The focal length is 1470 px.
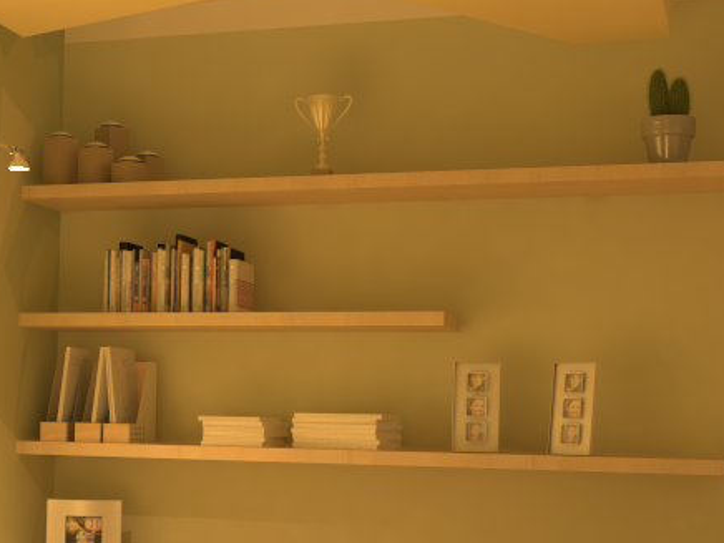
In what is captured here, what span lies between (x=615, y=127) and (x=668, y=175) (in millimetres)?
391

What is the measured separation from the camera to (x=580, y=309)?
14.6ft

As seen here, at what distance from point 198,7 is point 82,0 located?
96 cm

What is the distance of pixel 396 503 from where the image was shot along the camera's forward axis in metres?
4.51

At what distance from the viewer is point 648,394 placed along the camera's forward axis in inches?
173

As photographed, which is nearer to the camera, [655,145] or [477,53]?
[655,145]

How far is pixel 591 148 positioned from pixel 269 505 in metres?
1.45

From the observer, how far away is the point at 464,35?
462 cm

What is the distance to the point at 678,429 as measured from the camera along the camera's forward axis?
436cm

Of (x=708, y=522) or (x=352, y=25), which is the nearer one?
(x=708, y=522)

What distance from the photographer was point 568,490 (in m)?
4.41

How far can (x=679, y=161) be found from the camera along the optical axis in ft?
13.9

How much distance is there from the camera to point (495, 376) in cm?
434

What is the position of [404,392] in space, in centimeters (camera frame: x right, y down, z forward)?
(13, 37, 454)

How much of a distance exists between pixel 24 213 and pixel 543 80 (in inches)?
64.5

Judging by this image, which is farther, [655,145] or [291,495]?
[291,495]

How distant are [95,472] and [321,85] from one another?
144 cm

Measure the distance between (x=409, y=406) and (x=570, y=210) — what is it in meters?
0.75

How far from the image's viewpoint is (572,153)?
451 centimetres

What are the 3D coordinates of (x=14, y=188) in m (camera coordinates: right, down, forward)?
(-1.08, -0.26, 4.51)

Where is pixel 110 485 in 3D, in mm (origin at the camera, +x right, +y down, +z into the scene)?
(-816, 697, 4715)
